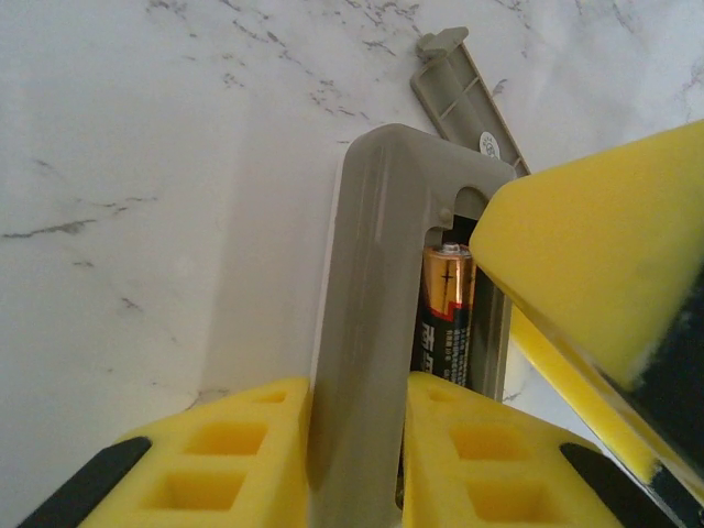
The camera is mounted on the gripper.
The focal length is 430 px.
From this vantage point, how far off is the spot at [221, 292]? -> 86 mm.
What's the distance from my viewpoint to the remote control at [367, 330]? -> 85 mm.
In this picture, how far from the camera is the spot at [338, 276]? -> 90 mm.
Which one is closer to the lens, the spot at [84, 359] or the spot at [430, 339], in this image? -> The spot at [84, 359].
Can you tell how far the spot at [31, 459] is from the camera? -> 68 mm.
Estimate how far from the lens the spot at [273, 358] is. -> 92 mm.
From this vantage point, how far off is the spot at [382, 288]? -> 85 mm.
